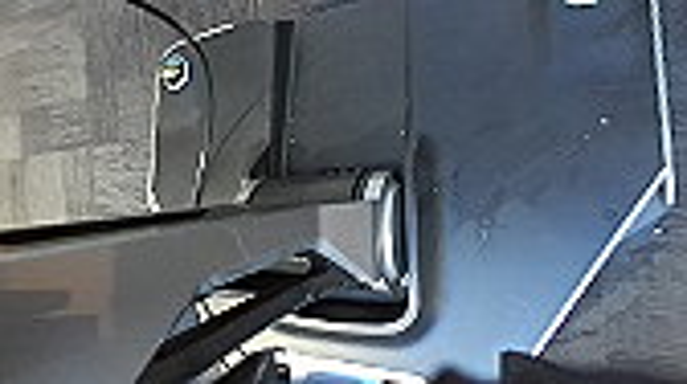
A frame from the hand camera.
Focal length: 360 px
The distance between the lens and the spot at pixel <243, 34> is 52.9 cm.
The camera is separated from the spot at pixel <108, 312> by 13.0 cm.
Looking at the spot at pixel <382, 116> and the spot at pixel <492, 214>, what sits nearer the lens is the spot at pixel <492, 214>.
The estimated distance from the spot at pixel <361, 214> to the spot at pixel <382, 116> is 19.4 cm.
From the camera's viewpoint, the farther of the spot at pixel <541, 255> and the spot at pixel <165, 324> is the spot at pixel <541, 255>.
